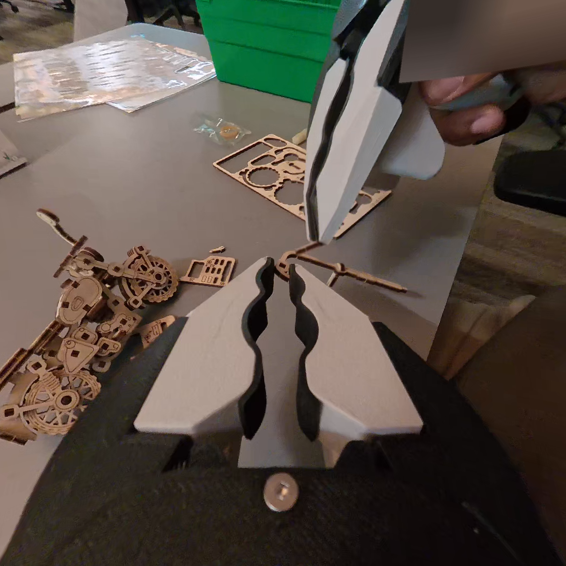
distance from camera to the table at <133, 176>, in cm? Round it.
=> ~31 cm
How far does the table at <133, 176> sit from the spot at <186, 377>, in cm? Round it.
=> ~30 cm
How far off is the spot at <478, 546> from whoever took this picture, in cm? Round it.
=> ~4 cm
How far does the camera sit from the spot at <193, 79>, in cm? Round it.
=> ~46 cm
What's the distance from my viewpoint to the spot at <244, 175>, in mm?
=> ~307 mm
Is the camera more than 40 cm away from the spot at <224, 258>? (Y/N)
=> N
